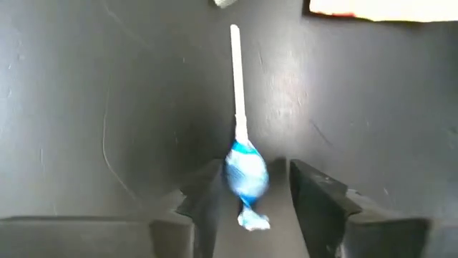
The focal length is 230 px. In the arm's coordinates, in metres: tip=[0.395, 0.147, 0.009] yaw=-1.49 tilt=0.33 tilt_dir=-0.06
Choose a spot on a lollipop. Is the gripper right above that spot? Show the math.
Lollipop: at (247, 174)
Spot straight below the gripper: (254, 169)
Offset right in the image ≈ -0.004 m
Offset up in the image ≈ -0.002 m
Image right, in the arm's axes = (cos(yaw), sin(yaw)) = (cos(-1.49), sin(-1.49)) = (0.081, -0.997)
Image up, in the arm's axes = (-sin(yaw), cos(yaw)) = (0.997, 0.081)
Move = offset right · image right + offset up · image up = -0.004 · (0.081, -0.997) + (-0.002) · (0.997, 0.081) = (-0.002, 0.004) m
Target = tip + move = (0.395, 0.147) + (-0.002, 0.004) = (0.393, 0.151) m
Length of the move = √((-0.002)² + 0.004²) = 0.004 m
Lined up (within 0.02 m)? 0.004 < 0.02, so yes
